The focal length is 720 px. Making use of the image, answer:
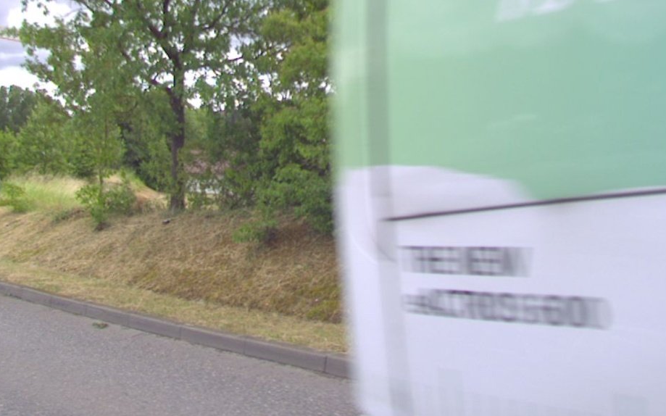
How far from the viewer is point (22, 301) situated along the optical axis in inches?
396

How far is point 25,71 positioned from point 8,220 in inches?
193

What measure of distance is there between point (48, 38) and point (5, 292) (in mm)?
5861

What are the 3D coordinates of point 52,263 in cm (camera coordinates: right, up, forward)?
(-527, -102, 1339)

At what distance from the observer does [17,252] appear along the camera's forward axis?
50.4ft

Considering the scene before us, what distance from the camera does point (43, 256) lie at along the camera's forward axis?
14.2 meters

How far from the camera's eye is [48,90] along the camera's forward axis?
714 inches

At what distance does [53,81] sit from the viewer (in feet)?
61.0

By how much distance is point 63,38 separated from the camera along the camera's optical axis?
14.6 m

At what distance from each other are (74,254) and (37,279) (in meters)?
1.24

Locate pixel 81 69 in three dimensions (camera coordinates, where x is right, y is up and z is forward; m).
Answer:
(-6.10, 3.27, 17.10)

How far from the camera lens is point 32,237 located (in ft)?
53.4

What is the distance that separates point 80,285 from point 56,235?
14.3ft

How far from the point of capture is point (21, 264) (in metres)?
14.3

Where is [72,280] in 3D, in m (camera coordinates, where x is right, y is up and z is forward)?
(-4.45, -1.19, 12.17)

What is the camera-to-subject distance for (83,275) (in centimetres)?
1217
